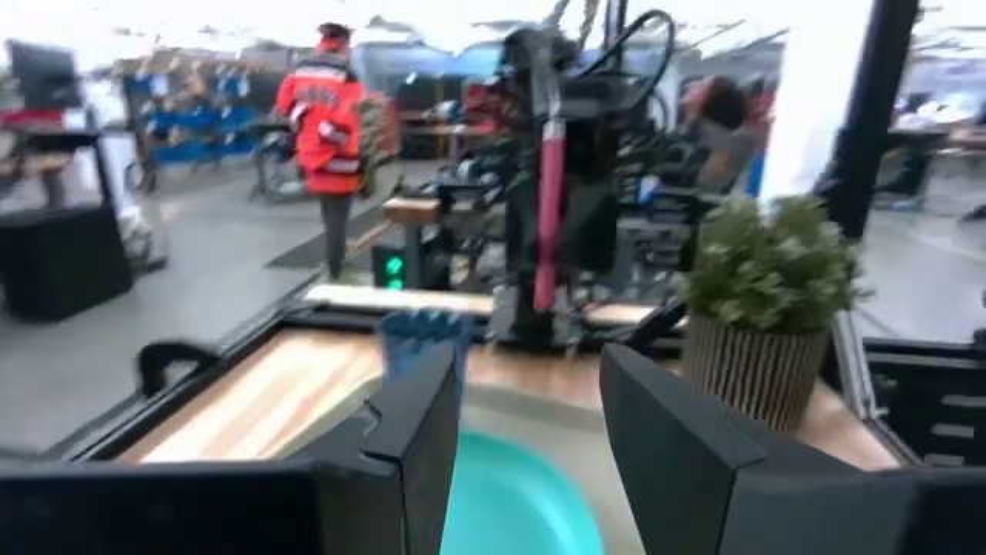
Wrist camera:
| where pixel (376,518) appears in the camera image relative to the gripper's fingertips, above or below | below |
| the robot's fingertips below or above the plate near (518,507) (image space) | above |
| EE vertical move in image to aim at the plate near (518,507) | down |
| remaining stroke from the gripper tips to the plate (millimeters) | 207 |
